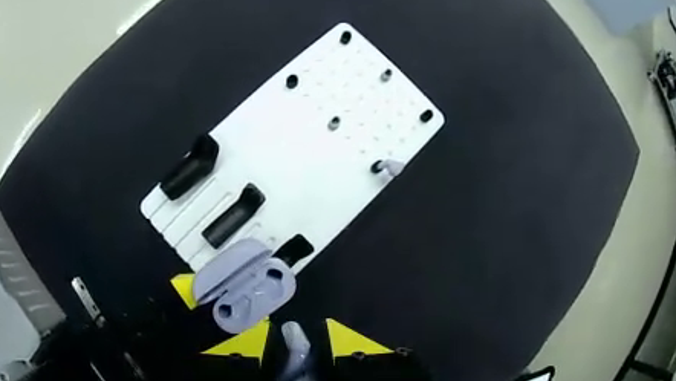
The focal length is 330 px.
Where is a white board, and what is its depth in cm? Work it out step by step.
Position in the image: (308, 161)
Opposite edges: (238, 107), (347, 223)
Size in pixels = sqrt((347 - 238)^2 + (223 - 107)^2) = 159 px
True size: about 15.7 cm
Distance = focal length * true size / size in pixels = 330 * 15.7 / 159 = 32.6 cm
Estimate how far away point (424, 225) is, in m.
0.32
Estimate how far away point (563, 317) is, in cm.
32.7
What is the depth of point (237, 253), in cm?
15.8
